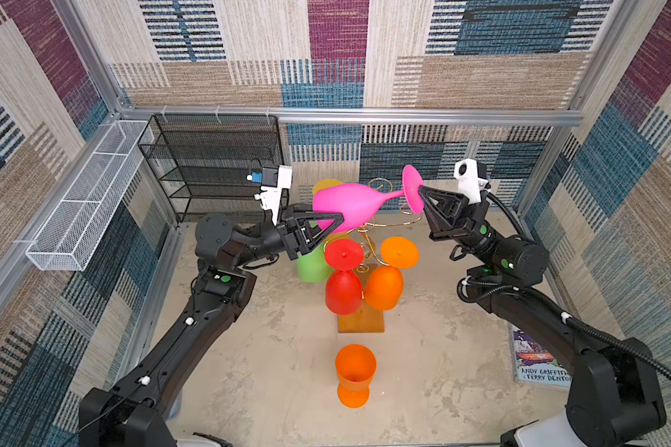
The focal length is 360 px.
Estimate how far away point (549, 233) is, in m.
1.128
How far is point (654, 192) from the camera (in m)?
0.751
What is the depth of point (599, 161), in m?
0.903
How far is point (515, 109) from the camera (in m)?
0.995
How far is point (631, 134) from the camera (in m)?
0.805
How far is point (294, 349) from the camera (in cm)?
92.8
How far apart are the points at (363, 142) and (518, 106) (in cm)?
43.1
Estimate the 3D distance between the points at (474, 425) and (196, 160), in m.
1.033
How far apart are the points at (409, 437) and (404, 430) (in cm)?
1.5
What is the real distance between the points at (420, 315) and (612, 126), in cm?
64.8
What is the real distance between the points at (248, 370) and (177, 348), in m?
0.454
